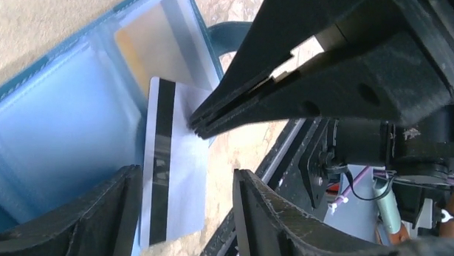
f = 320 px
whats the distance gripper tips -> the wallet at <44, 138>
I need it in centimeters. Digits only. 6.3
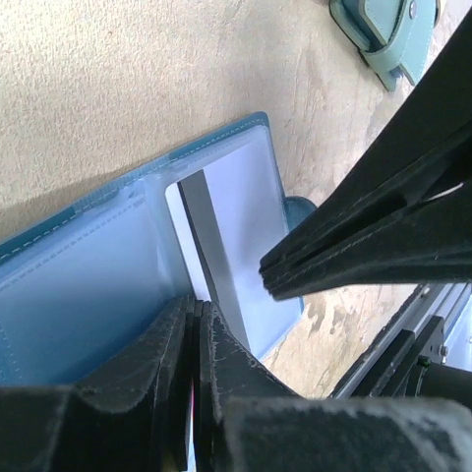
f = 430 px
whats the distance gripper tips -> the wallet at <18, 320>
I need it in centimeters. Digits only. 6.0
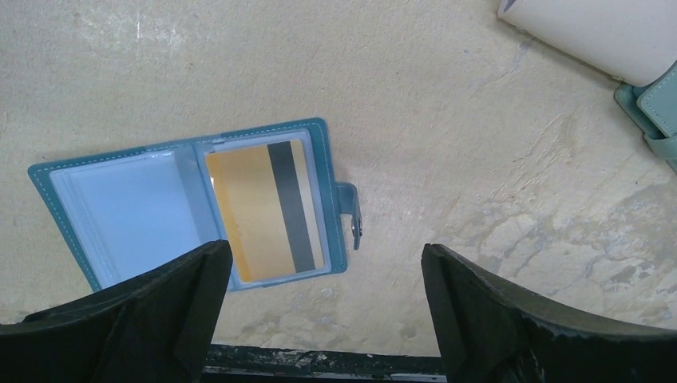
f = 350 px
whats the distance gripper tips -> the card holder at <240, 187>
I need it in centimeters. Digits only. 7.6
